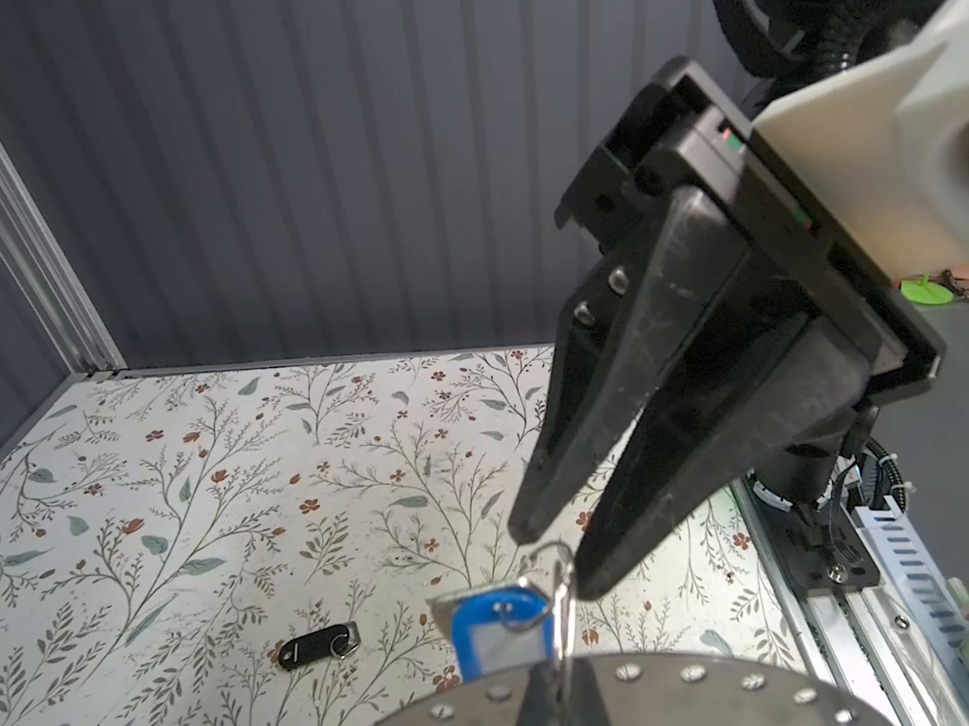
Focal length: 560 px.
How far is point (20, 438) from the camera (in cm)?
58.8
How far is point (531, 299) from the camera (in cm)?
72.3
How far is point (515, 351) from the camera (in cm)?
67.9
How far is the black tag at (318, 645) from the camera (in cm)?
38.7
